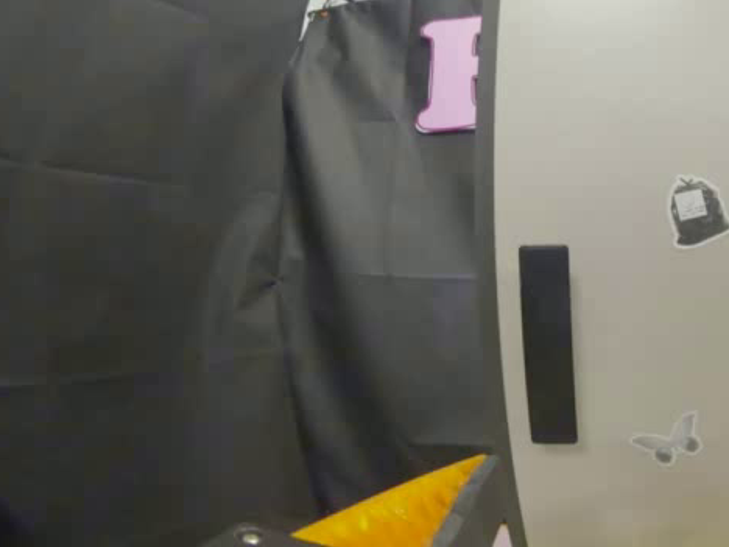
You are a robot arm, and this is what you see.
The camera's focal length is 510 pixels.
distance camera the spot at pixel column 221, row 356
Answer in m. -> 1.064 metres, roughly.
From where the camera is, is the spot at pixel column 642, row 357 the more distant one compared to the spot at pixel column 489, row 295? True or false? -> false
depth check: the spot at pixel column 435, row 338 beyond the spot at pixel column 497, row 354? True or false? -> true
How far into the scene is the spot at pixel column 433, row 137, counting from the camera? Answer in m. -> Around 1.091 metres.
